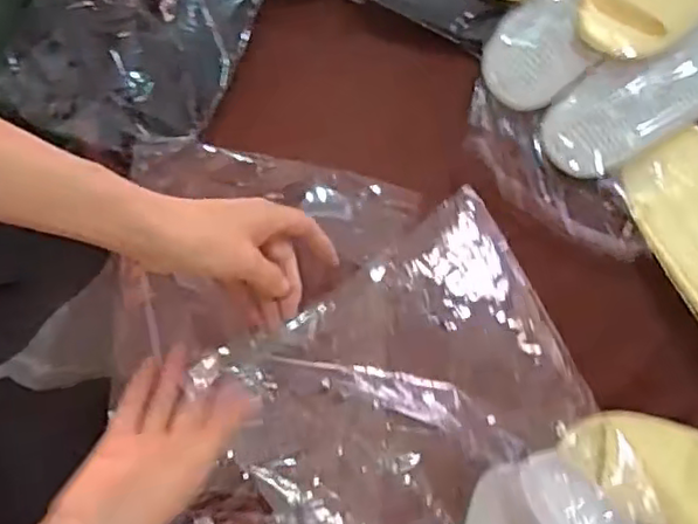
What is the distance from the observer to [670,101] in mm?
715

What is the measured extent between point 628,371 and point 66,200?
1.862ft

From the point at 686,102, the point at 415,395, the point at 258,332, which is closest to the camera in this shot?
the point at 258,332

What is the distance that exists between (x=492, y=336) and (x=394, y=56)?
36.2 centimetres

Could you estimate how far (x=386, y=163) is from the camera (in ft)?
2.656

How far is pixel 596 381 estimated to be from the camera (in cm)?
74.6

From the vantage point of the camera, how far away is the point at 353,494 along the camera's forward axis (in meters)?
0.583

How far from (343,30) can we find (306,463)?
1.485 feet

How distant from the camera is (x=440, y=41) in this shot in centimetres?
76.9

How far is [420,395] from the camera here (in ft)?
1.936

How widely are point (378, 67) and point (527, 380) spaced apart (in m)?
0.390

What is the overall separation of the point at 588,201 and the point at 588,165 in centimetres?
3.8

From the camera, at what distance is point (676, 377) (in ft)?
2.412

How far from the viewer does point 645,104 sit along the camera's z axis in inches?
28.33

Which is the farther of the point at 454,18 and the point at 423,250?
the point at 454,18

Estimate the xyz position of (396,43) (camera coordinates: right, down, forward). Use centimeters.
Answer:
(5.3, -24.1, 77.3)

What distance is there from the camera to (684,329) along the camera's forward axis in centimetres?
72.6

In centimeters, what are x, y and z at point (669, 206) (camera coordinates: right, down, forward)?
(33.0, -5.7, 71.7)

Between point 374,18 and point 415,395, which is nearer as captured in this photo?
point 415,395

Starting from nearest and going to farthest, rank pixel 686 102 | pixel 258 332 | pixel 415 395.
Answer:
pixel 258 332, pixel 415 395, pixel 686 102

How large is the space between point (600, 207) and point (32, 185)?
0.539 metres

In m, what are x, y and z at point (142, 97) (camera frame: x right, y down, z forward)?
(-0.213, -0.171, 0.749)

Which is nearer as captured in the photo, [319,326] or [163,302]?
[319,326]
